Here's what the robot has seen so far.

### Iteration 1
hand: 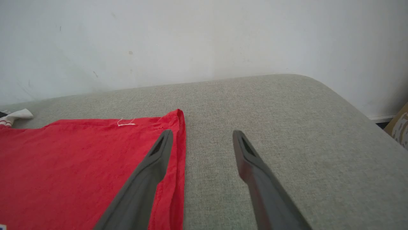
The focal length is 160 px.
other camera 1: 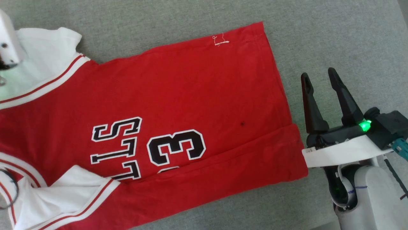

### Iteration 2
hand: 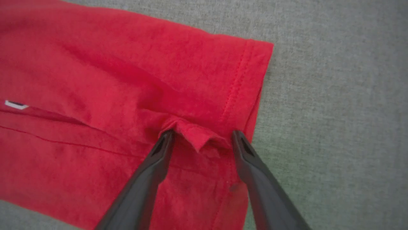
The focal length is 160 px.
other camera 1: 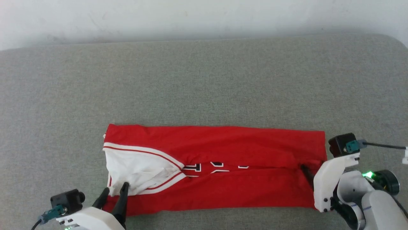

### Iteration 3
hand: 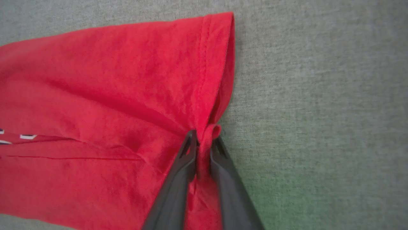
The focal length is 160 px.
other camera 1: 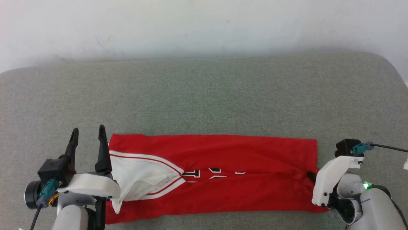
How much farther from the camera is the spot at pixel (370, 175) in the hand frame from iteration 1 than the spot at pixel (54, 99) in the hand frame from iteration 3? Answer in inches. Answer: 1.3in.
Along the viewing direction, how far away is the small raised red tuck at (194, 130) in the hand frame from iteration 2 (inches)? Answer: Approx. 3.7in.
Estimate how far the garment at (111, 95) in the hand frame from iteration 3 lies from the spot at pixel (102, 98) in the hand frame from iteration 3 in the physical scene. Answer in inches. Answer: Approx. 0.3in.
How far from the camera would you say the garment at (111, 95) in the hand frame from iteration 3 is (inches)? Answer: Approx. 4.3in.
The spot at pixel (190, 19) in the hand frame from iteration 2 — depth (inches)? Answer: Approx. 4.7in.
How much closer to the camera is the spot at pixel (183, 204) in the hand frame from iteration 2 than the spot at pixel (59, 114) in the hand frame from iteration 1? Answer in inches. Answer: 7.2in.
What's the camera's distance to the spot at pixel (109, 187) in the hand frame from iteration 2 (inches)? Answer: Approx. 4.0in.
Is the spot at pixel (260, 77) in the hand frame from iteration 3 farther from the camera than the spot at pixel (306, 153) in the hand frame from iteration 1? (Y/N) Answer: N.
